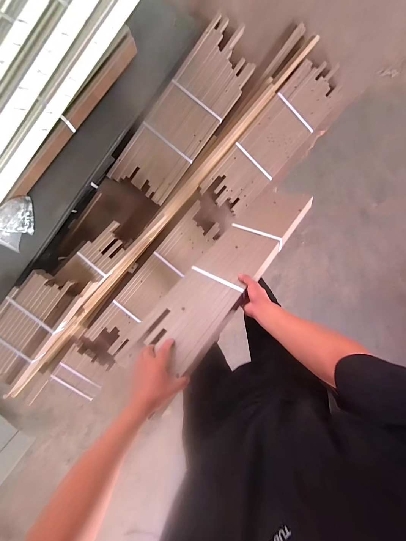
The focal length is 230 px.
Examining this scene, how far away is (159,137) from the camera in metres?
1.071

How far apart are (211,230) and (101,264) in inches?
21.89

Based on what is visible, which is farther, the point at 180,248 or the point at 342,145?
the point at 342,145

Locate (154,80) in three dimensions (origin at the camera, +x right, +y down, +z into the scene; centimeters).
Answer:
(-21.8, -85.0, 101.3)

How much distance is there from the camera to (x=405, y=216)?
1477 millimetres

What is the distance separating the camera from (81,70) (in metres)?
0.839

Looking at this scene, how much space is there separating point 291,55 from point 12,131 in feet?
4.301

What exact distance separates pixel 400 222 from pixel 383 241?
0.149m

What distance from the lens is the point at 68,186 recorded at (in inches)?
39.18

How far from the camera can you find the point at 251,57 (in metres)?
1.147

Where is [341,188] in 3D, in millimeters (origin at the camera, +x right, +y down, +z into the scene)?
(857, -507, 1402)

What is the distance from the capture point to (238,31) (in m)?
1.110

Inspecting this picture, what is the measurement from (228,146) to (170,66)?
42.0cm

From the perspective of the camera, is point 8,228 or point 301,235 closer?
point 8,228

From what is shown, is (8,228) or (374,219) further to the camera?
(374,219)

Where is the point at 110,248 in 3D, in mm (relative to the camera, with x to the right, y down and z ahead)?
(-426, -102, 1039)

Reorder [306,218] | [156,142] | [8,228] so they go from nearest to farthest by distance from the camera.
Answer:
[8,228] < [156,142] < [306,218]

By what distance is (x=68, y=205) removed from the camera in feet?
3.329

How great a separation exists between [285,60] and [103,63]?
34.70 inches

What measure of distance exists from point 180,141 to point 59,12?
1.826 ft

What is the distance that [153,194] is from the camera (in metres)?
1.125

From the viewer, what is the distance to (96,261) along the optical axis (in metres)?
1.040

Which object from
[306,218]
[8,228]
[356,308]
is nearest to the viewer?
[8,228]
